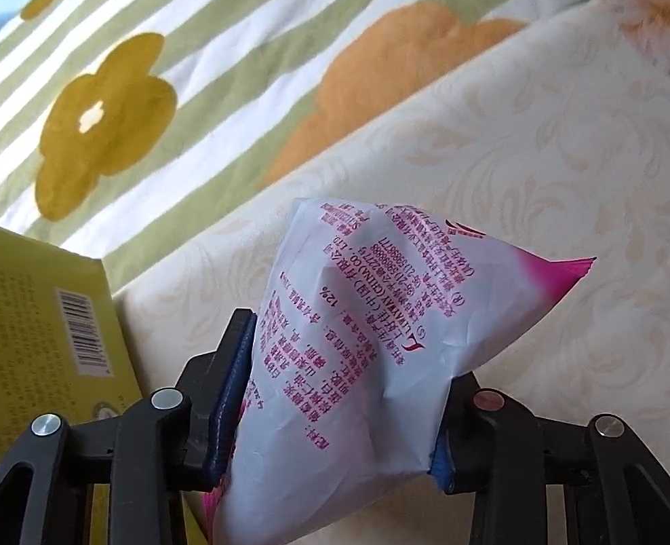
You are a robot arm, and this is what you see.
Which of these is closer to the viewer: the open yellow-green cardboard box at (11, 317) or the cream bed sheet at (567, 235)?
the open yellow-green cardboard box
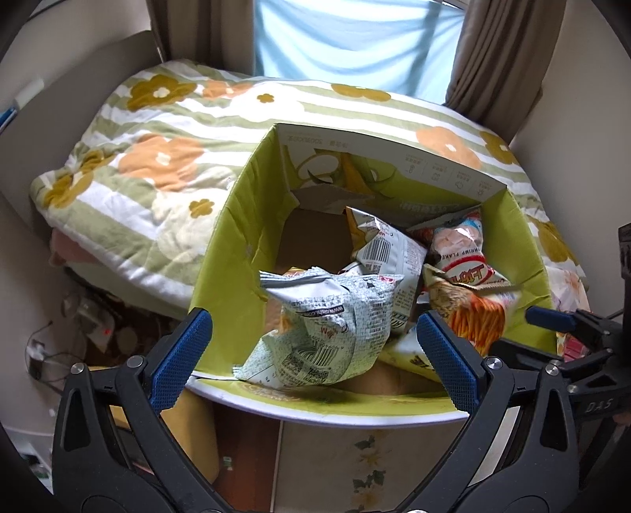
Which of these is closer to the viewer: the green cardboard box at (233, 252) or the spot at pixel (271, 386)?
the spot at pixel (271, 386)
